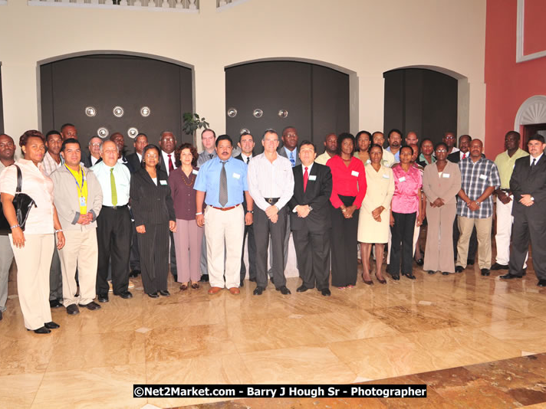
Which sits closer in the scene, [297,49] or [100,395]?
[100,395]

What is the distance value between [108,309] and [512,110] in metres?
10.3

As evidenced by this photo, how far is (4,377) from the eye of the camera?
10.6 feet

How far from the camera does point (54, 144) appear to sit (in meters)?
5.02

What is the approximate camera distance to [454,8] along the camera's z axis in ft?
37.2

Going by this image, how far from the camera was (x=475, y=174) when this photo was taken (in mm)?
6018

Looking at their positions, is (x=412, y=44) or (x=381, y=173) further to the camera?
(x=412, y=44)

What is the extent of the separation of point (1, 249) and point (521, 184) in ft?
18.9

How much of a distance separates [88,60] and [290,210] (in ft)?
24.0

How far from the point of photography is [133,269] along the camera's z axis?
20.2ft

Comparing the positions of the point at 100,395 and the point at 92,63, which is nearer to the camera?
the point at 100,395

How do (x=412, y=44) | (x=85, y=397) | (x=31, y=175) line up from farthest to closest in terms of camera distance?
1. (x=412, y=44)
2. (x=31, y=175)
3. (x=85, y=397)

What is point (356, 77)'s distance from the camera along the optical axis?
1084 centimetres

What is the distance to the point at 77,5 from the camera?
9.22m

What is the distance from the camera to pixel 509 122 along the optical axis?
36.5ft

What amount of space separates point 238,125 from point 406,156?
5.98m

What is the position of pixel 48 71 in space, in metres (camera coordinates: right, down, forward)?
(-4.90, -2.91, 9.93)

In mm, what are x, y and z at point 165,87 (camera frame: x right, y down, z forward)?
(-2512, -2726, 10627)

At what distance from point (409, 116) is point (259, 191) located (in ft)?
26.7

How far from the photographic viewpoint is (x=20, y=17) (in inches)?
354

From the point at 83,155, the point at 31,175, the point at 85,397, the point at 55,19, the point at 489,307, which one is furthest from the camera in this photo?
the point at 55,19

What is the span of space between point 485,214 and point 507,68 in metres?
6.71

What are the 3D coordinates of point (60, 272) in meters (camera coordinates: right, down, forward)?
(-2.26, 0.72, 4.82)
